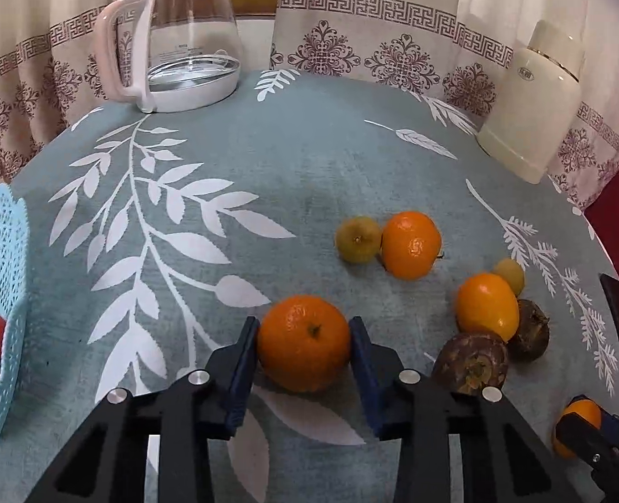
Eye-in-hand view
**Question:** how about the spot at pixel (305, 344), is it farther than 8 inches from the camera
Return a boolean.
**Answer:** False

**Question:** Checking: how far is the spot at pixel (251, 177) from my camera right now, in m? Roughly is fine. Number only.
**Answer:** 0.20

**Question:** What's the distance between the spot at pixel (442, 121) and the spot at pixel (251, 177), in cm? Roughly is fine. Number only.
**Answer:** 33

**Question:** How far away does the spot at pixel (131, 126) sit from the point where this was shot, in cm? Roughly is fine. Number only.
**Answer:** 24

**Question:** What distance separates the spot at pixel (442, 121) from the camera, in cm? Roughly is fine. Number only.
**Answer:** 36

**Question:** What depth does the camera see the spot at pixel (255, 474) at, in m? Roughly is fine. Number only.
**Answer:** 0.09

